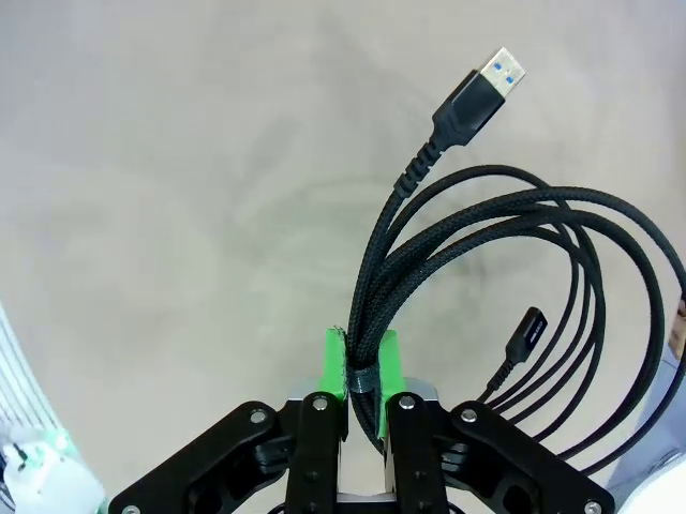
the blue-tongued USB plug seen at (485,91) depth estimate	101 millimetres
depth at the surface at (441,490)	73 millimetres
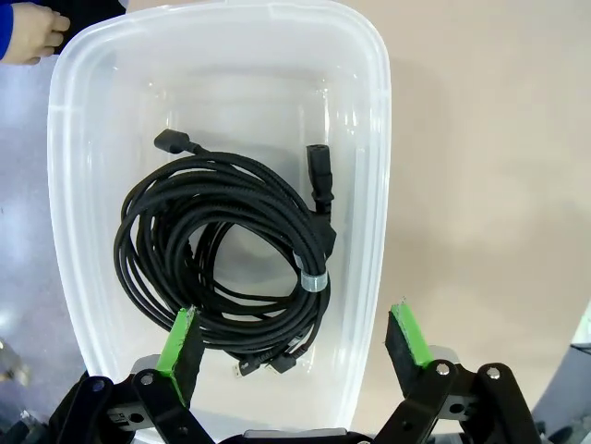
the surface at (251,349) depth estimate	239 millimetres
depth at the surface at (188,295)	235 millimetres
